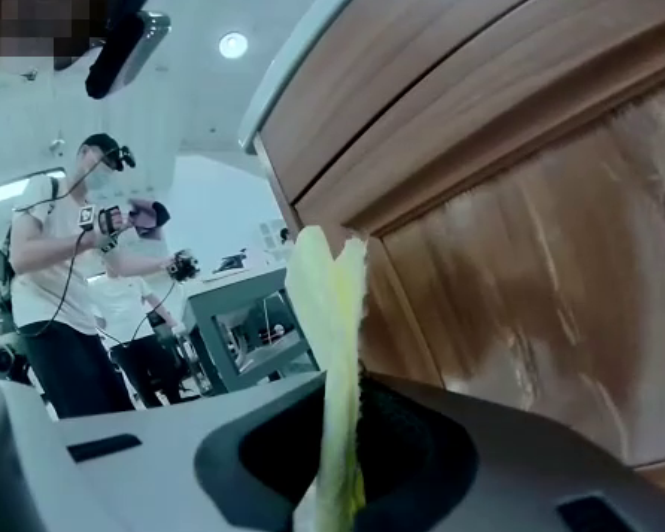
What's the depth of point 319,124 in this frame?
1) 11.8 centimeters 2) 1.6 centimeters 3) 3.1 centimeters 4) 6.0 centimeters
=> 1) 11.8 centimeters
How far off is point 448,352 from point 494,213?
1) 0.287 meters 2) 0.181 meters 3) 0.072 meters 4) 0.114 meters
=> 3) 0.072 meters
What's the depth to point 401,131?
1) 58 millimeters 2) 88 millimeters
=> 2) 88 millimeters
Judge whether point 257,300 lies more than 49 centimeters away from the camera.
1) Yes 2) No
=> 1) Yes
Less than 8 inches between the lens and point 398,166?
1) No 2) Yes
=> 2) Yes
